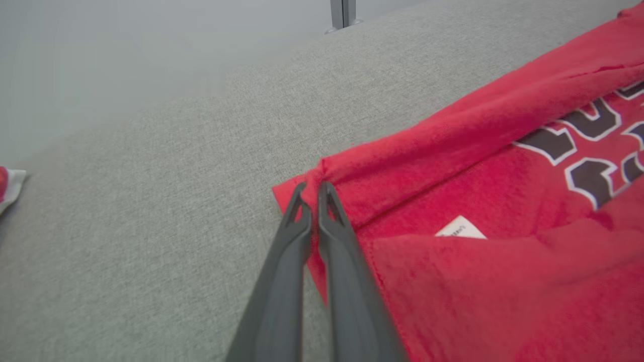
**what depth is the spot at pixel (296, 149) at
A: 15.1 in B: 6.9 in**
B: 6.9 in

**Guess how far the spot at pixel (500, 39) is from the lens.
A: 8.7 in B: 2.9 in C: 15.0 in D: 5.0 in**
A: 8.7 in

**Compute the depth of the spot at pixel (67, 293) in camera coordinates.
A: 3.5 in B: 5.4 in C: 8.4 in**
B: 5.4 in

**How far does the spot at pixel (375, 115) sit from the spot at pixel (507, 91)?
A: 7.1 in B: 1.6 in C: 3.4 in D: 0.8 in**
C: 3.4 in

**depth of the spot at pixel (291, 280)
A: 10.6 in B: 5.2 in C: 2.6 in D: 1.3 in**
C: 2.6 in

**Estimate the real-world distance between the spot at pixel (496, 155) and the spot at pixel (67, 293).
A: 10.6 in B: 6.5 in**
A: 10.6 in

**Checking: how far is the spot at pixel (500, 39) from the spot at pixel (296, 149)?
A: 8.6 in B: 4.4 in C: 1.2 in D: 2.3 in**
A: 8.6 in

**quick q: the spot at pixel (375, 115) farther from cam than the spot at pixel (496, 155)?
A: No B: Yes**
B: Yes

